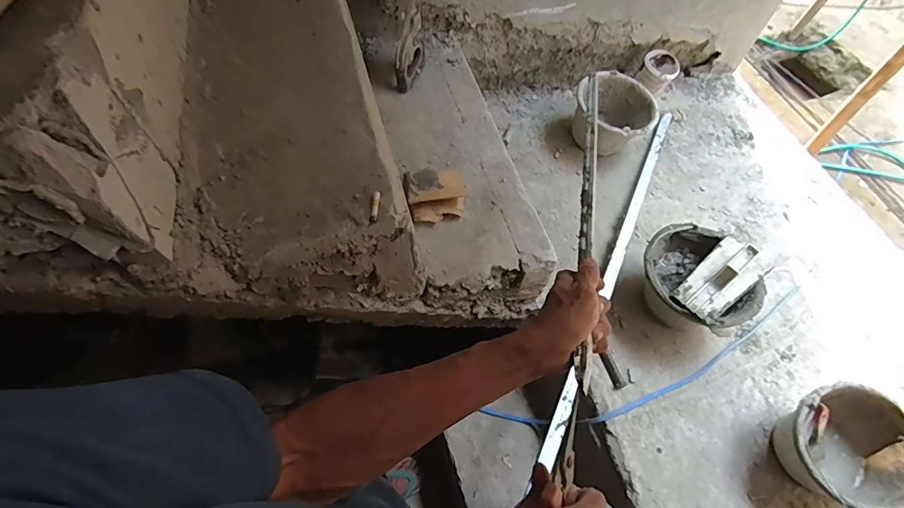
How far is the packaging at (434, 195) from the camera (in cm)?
92.3
